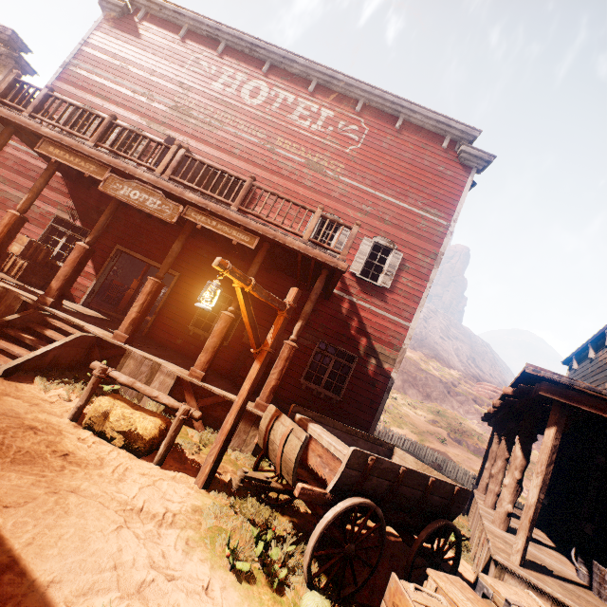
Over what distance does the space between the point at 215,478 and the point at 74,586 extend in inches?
107

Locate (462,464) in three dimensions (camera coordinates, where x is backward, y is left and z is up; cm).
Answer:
(-2348, -1229, -1244)

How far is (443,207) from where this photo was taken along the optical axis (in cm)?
1105

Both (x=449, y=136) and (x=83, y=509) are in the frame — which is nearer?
(x=83, y=509)

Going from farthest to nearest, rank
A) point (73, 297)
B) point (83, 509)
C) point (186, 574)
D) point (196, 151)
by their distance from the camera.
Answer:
point (196, 151) > point (73, 297) > point (83, 509) > point (186, 574)

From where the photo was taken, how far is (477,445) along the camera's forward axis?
30.9m

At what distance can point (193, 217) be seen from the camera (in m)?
7.20

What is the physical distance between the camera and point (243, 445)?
6598mm

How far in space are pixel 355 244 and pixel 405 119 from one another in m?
5.55

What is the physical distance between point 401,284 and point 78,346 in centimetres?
920

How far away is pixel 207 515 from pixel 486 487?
10747 millimetres

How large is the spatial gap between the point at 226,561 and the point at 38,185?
9.47 m

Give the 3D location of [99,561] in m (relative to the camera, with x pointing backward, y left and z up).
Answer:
(-2.63, 1.77, -2.24)

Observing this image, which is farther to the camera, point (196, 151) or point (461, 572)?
point (196, 151)

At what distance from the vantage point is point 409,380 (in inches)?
1774

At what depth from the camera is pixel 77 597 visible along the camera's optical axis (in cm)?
226

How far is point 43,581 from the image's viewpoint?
2260 millimetres

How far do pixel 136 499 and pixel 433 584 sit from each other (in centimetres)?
369

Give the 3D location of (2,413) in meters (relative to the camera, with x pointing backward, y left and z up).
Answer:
(-4.05, 4.02, -1.47)

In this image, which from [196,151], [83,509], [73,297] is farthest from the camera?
[196,151]

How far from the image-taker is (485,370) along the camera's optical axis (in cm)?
6775

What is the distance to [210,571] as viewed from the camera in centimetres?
306

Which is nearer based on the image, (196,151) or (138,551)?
(138,551)
